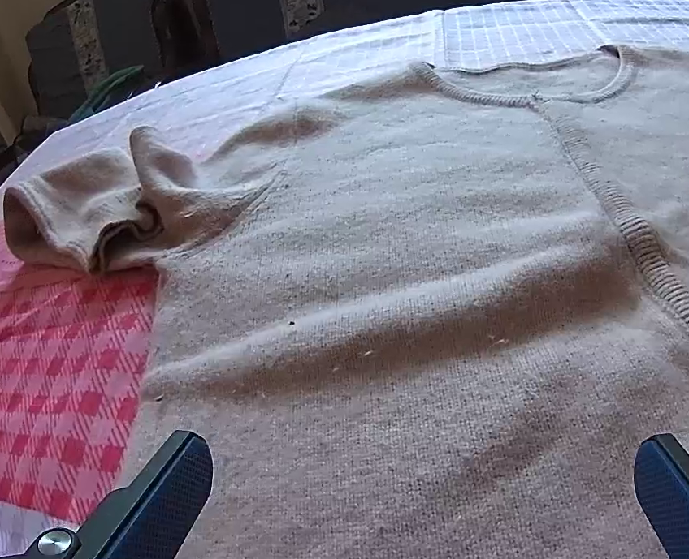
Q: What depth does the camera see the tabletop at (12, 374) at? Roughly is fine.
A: 26 cm
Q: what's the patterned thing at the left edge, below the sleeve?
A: red/pink and white checked cloth
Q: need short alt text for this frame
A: Beige knit garment laid out on checked cloth
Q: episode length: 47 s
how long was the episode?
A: 47 s
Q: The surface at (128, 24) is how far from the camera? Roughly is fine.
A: 130 cm
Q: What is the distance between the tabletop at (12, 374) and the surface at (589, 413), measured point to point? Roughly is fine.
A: 32 cm
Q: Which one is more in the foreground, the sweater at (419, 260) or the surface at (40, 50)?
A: The sweater at (419, 260)
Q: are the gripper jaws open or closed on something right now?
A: They're open, with nothing held between them.
